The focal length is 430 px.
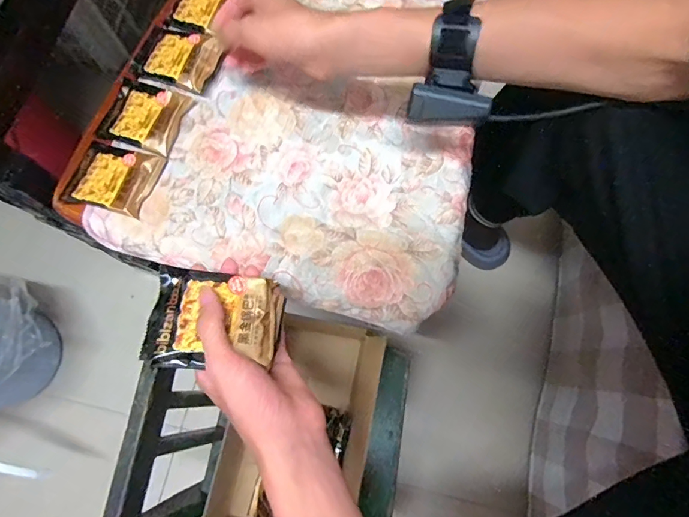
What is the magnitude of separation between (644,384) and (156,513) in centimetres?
58.4

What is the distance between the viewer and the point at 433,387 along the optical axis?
2.755 ft

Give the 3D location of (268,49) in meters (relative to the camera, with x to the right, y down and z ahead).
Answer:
(-0.069, -0.188, 0.384)

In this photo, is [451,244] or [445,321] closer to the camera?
[451,244]

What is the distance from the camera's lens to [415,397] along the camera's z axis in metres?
0.832

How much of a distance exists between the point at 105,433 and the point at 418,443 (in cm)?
60.6

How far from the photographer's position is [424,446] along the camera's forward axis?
0.803 m

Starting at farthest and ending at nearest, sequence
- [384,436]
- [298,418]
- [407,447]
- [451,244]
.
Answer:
[407,447] > [384,436] > [451,244] > [298,418]

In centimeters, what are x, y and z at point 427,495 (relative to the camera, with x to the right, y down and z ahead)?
(15.0, 43.1, 77.5)

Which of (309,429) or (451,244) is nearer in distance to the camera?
(309,429)

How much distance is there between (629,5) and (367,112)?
262 mm

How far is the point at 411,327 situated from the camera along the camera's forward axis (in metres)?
0.440

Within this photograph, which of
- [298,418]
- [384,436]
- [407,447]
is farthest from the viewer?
[407,447]

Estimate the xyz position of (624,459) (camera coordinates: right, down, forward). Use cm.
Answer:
(33.8, 24.3, 51.5)

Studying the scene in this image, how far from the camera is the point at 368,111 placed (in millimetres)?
495

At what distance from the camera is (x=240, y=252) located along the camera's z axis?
1.452 ft

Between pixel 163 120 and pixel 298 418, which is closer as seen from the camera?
pixel 298 418

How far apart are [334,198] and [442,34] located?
190 millimetres

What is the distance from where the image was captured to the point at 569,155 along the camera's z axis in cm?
46.8

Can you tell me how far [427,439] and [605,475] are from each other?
326mm

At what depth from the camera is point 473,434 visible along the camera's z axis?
0.816m

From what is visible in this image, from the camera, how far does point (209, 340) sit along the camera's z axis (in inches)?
11.81

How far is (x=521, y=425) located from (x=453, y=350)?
18.6 centimetres
